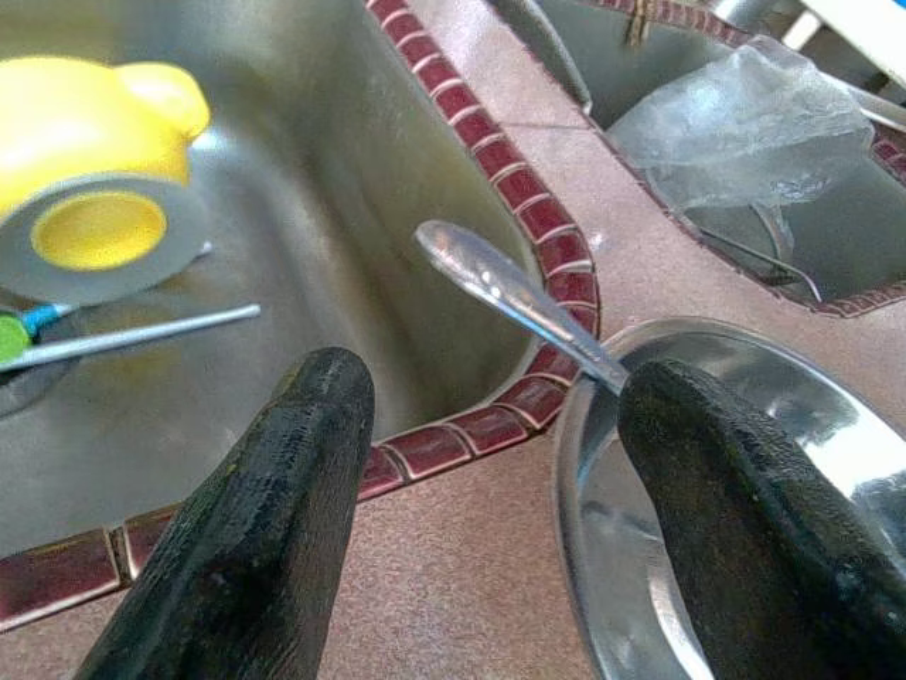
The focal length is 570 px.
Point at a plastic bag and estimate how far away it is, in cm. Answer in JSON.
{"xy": [753, 128], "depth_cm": 52.8}
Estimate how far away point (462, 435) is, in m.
0.154
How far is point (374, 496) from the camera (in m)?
0.133
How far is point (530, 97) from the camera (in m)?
0.287
